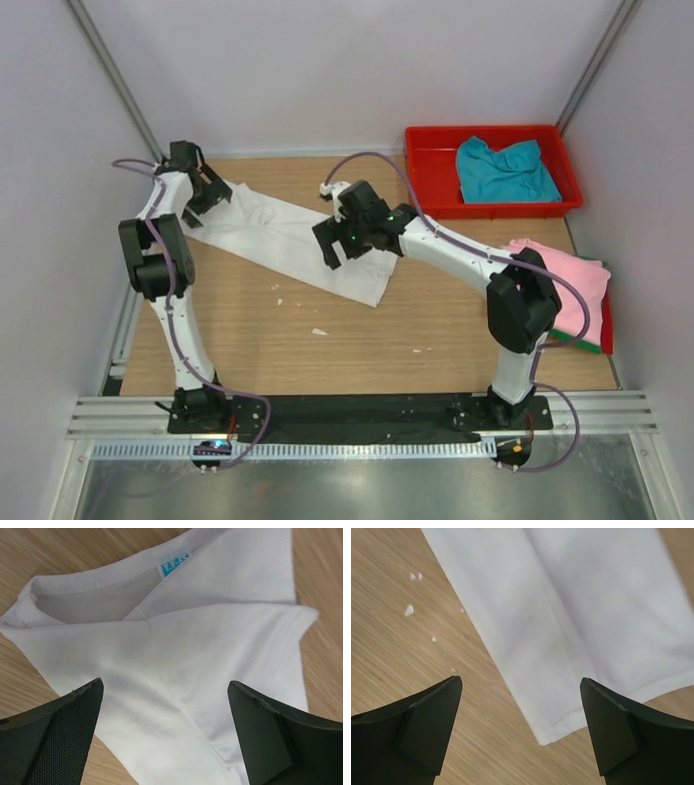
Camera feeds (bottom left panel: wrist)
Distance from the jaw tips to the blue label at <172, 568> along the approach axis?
Estimated 0.063 m.
